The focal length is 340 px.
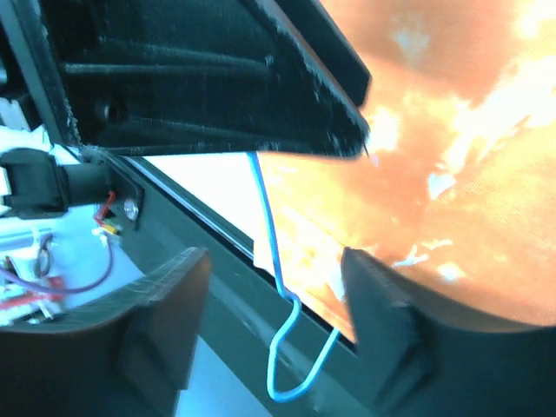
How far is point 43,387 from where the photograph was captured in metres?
0.06

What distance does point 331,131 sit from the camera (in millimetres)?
102

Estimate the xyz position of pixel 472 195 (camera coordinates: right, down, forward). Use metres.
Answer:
(0.091, -0.005, 0.158)

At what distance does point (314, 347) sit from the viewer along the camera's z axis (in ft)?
0.98

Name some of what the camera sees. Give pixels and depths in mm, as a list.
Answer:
- trousers (452, 156): 159 mm

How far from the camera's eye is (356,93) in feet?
0.37

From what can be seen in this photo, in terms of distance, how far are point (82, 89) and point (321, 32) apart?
2.76 inches

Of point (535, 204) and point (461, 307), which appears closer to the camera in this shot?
point (461, 307)

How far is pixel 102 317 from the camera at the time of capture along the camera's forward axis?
0.07 metres

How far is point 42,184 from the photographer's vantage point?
16.65 inches

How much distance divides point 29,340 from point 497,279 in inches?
6.80

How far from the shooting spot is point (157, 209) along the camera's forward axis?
444mm

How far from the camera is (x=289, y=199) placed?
221 millimetres

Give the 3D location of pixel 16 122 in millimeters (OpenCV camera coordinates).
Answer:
(-69, -23, 90)

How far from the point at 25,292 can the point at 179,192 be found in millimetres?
550

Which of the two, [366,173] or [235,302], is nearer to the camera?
[366,173]

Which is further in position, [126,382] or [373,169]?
[373,169]

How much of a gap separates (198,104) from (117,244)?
500 millimetres
